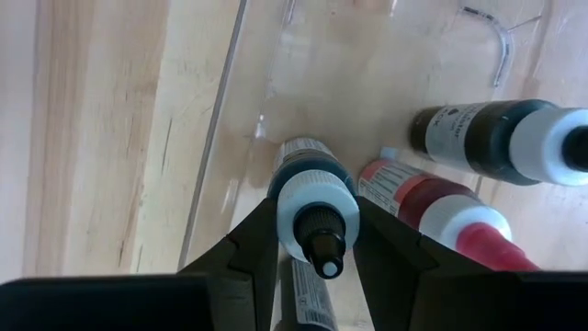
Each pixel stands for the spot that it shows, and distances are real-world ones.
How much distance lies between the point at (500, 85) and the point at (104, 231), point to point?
roughly 27.9 centimeters

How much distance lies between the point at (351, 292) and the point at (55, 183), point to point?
roughly 21.1 centimeters

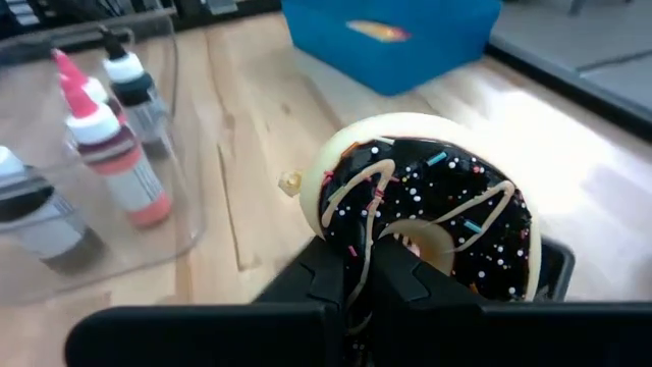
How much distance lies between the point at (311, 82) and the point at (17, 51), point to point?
roughly 54.9 centimeters

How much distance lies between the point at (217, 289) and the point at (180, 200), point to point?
roughly 10.3 centimeters

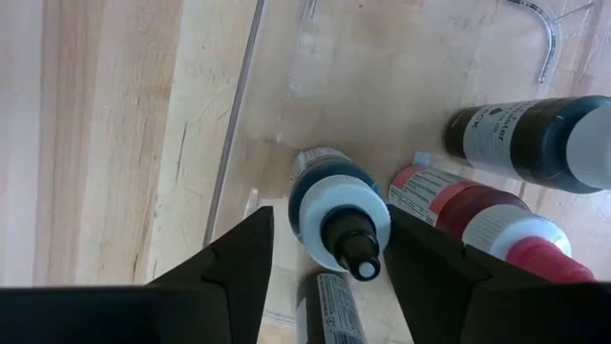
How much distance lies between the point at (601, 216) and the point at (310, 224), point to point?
roughly 21.5 centimeters

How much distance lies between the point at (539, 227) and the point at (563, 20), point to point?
roughly 15.6 centimeters

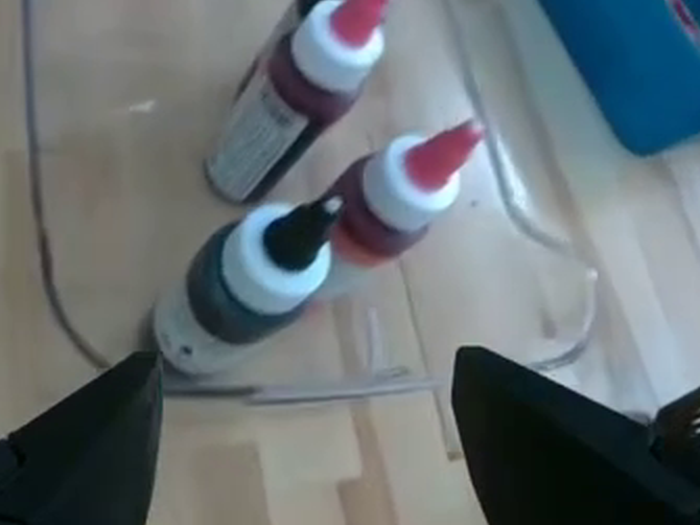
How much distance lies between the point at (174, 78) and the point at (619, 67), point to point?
roughly 28.2 centimeters

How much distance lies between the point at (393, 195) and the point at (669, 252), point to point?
roughly 29.0 centimeters

